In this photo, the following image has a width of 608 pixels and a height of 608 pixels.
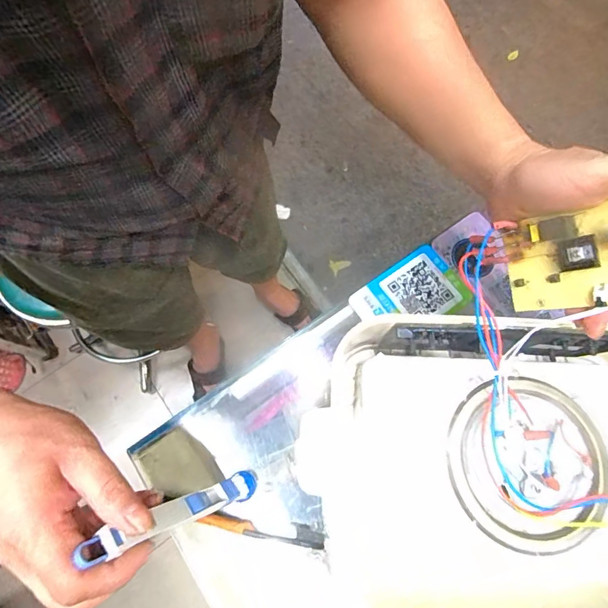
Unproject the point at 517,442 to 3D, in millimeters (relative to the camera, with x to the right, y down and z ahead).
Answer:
(181, 117, 359)

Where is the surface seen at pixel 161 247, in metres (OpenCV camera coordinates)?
(-0.189, -0.076, 0.567)

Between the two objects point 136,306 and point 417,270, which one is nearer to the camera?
point 417,270

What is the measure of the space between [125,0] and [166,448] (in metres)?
0.390

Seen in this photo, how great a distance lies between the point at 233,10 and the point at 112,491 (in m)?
0.306

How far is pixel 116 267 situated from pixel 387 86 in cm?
42.4

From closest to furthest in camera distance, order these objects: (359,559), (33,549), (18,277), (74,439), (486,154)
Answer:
1. (33,549)
2. (74,439)
3. (486,154)
4. (359,559)
5. (18,277)

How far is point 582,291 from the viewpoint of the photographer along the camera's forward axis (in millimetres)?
307

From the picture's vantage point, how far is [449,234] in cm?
52.8

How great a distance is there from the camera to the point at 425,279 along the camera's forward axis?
50.7 centimetres

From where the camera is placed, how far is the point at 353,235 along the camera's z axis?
1624 mm

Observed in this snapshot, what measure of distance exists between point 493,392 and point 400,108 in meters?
0.263

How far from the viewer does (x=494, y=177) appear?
1.094ft

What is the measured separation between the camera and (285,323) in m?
1.367

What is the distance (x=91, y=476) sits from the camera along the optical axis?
10.59 inches

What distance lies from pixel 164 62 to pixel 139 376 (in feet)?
3.958

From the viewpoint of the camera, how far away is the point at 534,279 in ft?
1.094

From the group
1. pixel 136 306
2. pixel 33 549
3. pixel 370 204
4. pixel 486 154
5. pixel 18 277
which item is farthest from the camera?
pixel 370 204

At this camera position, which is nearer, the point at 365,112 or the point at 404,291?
the point at 404,291

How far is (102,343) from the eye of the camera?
1.348 meters

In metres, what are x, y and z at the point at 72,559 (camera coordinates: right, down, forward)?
(-0.127, 0.140, 0.243)

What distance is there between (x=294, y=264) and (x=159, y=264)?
826mm

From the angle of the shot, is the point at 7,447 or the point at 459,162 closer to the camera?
the point at 7,447
